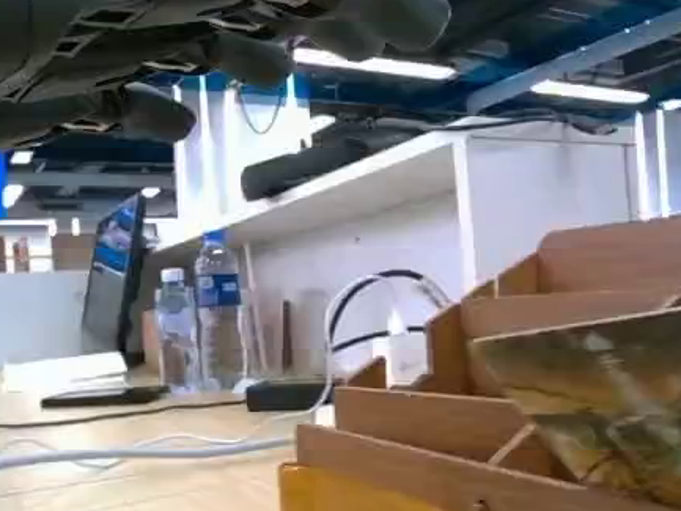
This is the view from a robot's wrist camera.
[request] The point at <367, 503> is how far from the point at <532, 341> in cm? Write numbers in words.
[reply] Twelve centimetres
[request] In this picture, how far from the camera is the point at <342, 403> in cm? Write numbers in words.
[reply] Twenty-eight centimetres
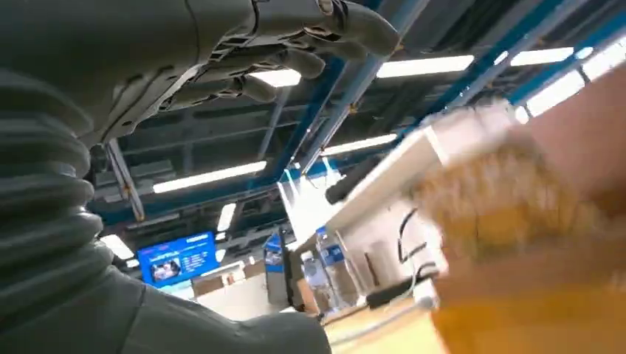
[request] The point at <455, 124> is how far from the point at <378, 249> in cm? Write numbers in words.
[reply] Fifty-two centimetres
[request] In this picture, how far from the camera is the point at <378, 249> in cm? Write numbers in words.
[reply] Ninety-three centimetres
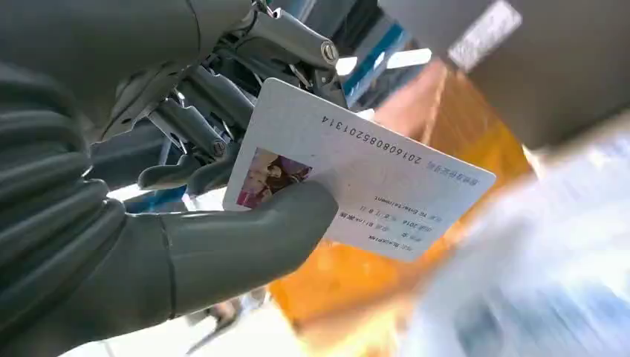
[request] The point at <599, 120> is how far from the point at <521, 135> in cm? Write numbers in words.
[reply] Seven centimetres
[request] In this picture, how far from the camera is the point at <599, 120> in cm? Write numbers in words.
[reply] Thirty-two centimetres
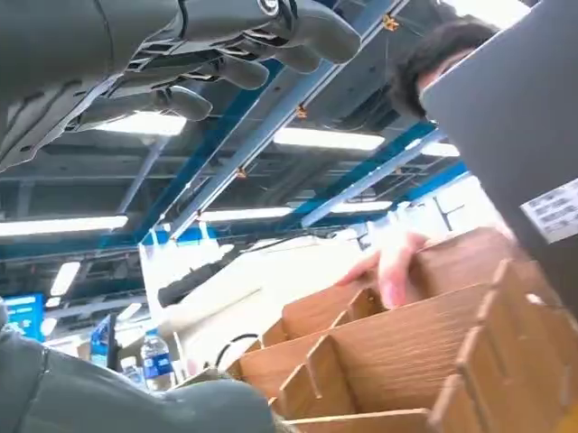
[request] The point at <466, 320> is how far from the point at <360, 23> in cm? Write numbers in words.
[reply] Two hundred ninety-two centimetres
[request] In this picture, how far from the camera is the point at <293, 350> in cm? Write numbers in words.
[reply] Twenty-six centimetres
